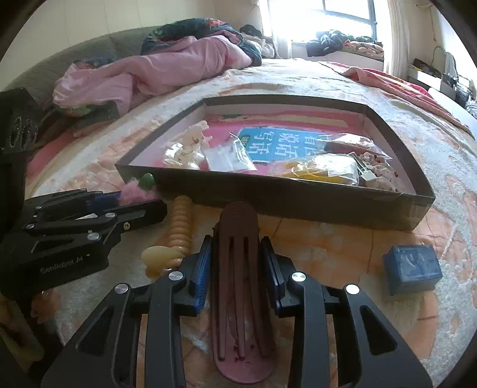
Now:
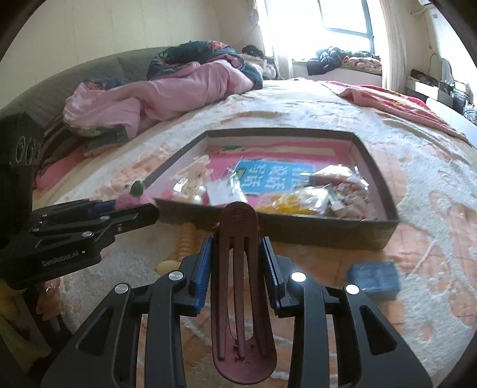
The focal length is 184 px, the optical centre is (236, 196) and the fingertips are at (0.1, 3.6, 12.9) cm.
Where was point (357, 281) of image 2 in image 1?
[401, 268]
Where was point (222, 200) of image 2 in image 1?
[225, 167]
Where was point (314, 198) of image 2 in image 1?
[341, 165]
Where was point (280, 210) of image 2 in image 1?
[303, 178]
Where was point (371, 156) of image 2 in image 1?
[391, 128]
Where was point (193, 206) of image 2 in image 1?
[189, 172]
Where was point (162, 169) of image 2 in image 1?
[152, 138]
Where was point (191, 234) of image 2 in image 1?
[186, 210]
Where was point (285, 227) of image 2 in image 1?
[311, 199]
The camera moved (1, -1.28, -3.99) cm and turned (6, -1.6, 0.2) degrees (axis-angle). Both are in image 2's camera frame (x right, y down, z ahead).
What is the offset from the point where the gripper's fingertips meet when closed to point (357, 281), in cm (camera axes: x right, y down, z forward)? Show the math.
Match in image 1: (401, 268)
Lens distortion: too large to triangulate
Estimated depth ≈ 9.8 cm
Right of the camera ≈ 8.5 cm
Down from the camera ≈ 6.0 cm
Offset = (right, down, depth) − fingertips = (8.5, 6.0, 9.8) − (0.1, 3.6, 12.9) = (8.4, 2.4, -3.1) cm
Would the fingertips close on that exact spot? no
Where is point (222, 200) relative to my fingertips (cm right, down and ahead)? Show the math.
Match in image 1: (225, 167)
Lens distortion: small
With the camera's turn undone = (225, 167) rotated by (-6, 1.6, -0.2) degrees = (230, 187)
Shift in y = 187 − 200 = -13 px
Pixels from centre = 187 − 196 = -9 px
Depth = (focal length × move down − pixels from centre × move ahead) ÷ shift = (184 × (-1.28) − (-9) × (-3.99)) ÷ (-13) = (-235.52 − 35.91) ÷ (-13) = -271.43 ÷ (-13) = 20.9 cm
Right of the camera = (x − centre x) × depth ÷ focal length = (222 − 236) × 20.9 ÷ 184 = -1.6 cm
Down from the camera = (y − centre y) × depth ÷ focal length = (200 − 196) × 20.9 ÷ 184 = 0.5 cm
Offset = (right, down, depth) − fingertips = (-1.6, 0.5, 20.9) − (0.1, 3.6, 12.9) = (-1.7, -3.1, 8.0) cm
Would the fingertips close on that exact spot? no
